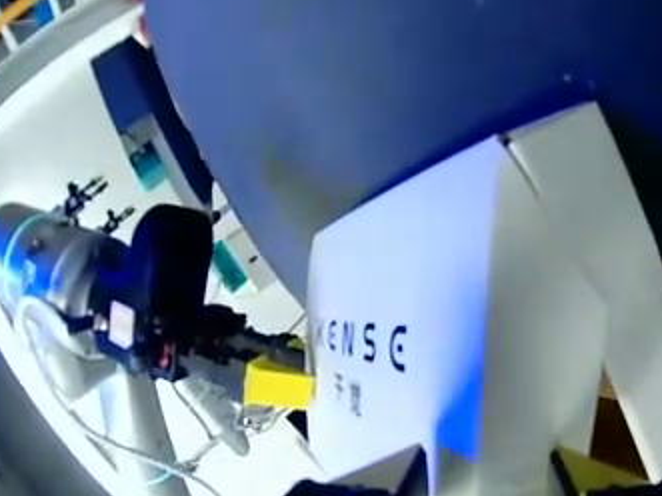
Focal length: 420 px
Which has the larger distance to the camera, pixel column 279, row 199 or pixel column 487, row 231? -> pixel column 279, row 199
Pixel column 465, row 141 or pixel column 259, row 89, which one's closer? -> pixel column 465, row 141
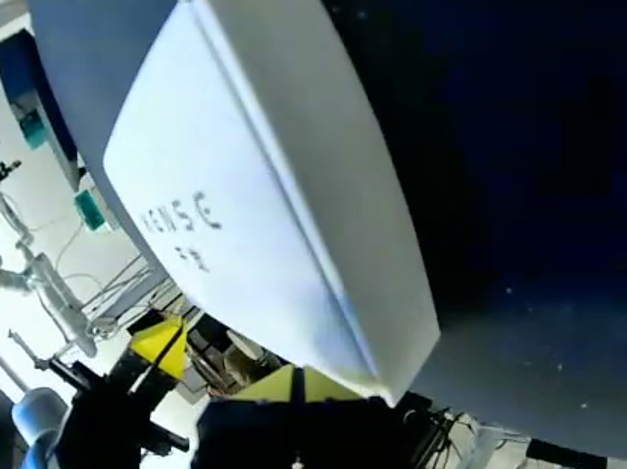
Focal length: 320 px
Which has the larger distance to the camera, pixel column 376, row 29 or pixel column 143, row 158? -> pixel column 143, row 158
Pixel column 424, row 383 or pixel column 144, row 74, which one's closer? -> pixel column 144, row 74
